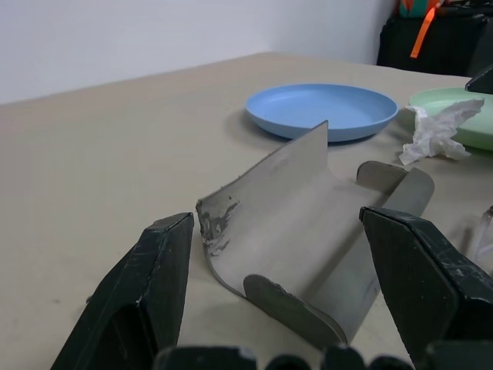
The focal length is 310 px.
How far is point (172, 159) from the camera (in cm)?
30.5
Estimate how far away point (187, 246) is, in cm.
9.8
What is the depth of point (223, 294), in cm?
17.1
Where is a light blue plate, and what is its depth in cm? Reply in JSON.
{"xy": [365, 116], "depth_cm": 38.9}
